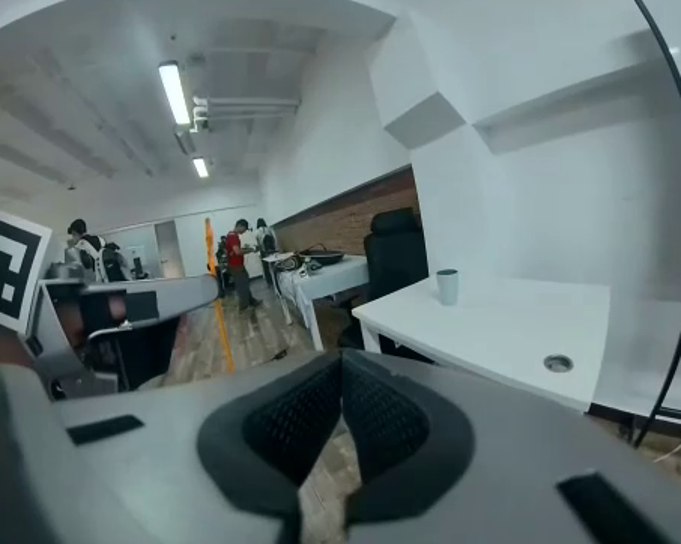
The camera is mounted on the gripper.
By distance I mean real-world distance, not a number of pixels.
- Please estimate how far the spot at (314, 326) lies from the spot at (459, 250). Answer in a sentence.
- The distance from the spot at (314, 326) to the spot at (459, 250) is 1.15 m.
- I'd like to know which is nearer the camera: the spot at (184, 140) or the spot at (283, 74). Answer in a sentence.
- The nearer to the camera, of the spot at (184, 140) and the spot at (283, 74), is the spot at (283, 74).
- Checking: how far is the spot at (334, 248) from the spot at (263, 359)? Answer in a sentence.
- The direct distance between the spot at (334, 248) and the spot at (263, 359) works out to 1.49 m.
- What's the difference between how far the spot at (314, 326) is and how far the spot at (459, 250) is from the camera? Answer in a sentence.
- Compared with the spot at (459, 250), the spot at (314, 326) is farther from the lens by 0.66 m.
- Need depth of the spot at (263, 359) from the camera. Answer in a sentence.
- From the viewpoint of this photo, the spot at (263, 359) is 2.00 m away.
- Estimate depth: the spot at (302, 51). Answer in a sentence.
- The spot at (302, 51) is at a depth of 1.67 m.
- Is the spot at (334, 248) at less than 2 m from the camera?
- nope
